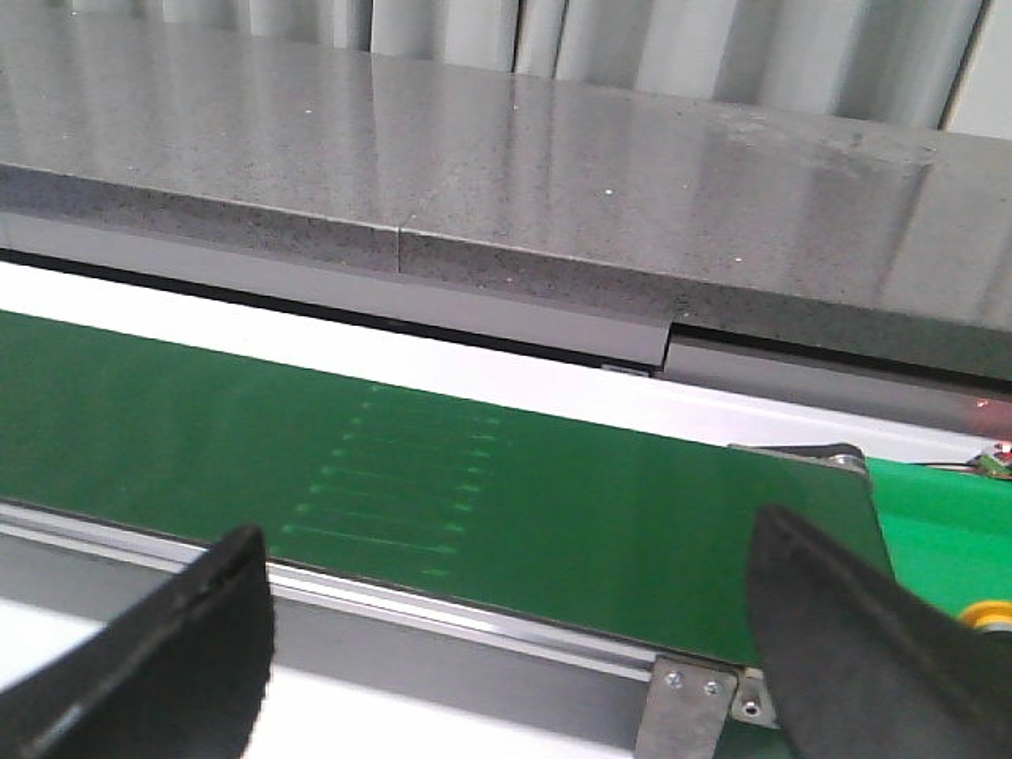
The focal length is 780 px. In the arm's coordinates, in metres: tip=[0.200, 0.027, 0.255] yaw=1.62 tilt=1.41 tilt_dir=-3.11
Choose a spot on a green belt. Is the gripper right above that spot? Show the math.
Green belt: pixel (522, 506)
Going straight down, the gripper lands: below the picture
Gap right in the picture ≈ 0.025 m
Gap up in the picture ≈ 0.212 m
Picture right, in the arm's axes = (cos(yaw), sin(yaw)) = (cos(1.62), sin(1.62)) = (-0.049, 0.999)
Picture up, in the arm's axes = (-sin(yaw), cos(yaw)) = (-0.999, -0.049)
Move = gap right · picture right + gap up · picture up = 0.025 · (-0.049, 0.999) + 0.212 · (-0.999, -0.049) = (-0.213, 0.015) m
Goal = tip + move = (0.200, 0.027) + (-0.213, 0.015) = (-0.013, 0.042) m
Length of the move = √((-0.213)² + 0.015²) = 0.214 m
Lined up (within 0.02 m)? 0.214 ≥ 0.02, so no
